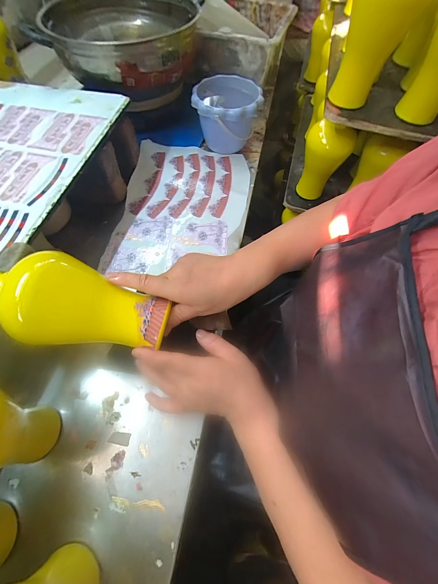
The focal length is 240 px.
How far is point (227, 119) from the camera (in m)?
0.529
